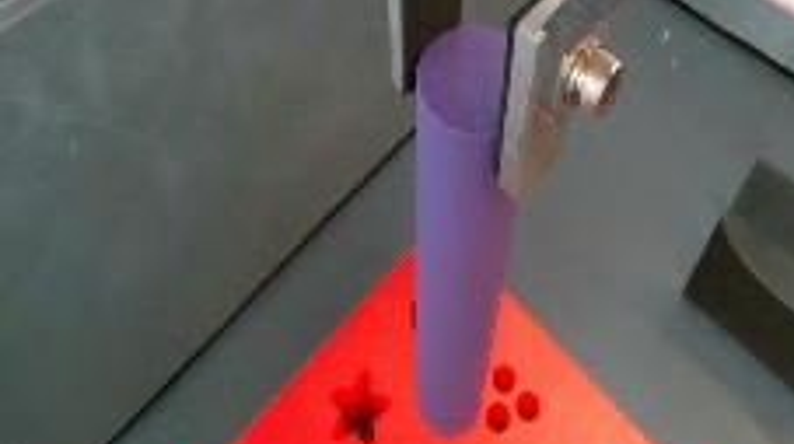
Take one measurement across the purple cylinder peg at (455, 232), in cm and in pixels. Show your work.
True size: about 3.0 cm
Edges: (417, 232), (508, 232)
Size in the image = 508 - 417 = 91 px
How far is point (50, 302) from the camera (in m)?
0.364
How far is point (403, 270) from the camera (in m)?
0.390
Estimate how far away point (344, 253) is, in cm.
46.0
